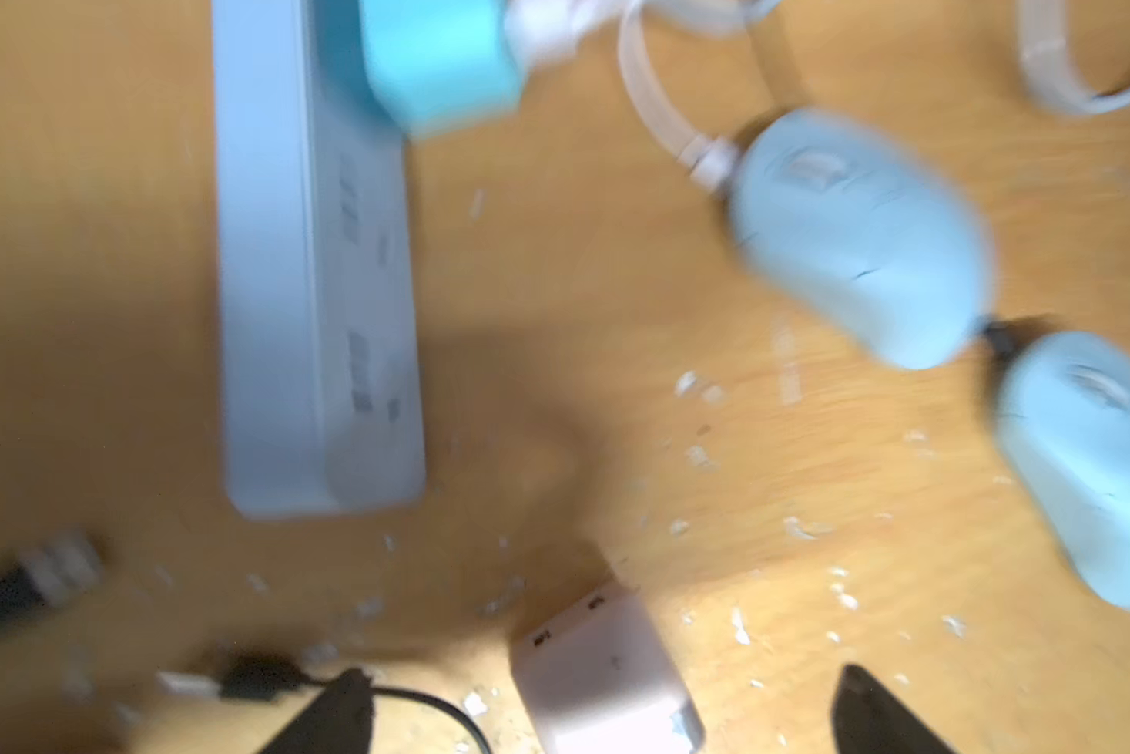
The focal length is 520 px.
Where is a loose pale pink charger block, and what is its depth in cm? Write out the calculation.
Location: (602, 699)
Opposite edges: (539, 739), (677, 667)
Size in the image = sqrt((677 - 539)**2 + (739 - 667)**2) = 156 px
True size ~ 4.0 cm
Depth = focal length * true size / size in the image = 520 * 4.0 / 156 = 13.3 cm
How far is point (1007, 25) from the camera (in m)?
0.23
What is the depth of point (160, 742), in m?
0.13
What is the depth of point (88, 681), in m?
0.13
